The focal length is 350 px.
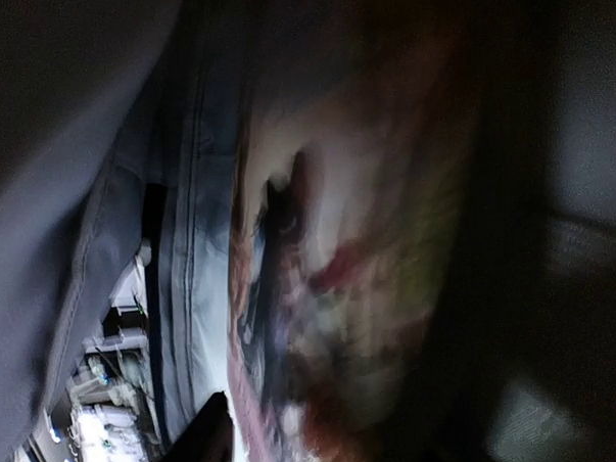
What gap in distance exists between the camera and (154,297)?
20.7 cm

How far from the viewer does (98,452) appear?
9.061 ft

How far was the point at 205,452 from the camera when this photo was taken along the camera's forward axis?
6.5 cm

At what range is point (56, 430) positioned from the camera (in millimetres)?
896

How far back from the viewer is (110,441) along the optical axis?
294.2 cm

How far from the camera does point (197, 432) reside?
0.225 ft
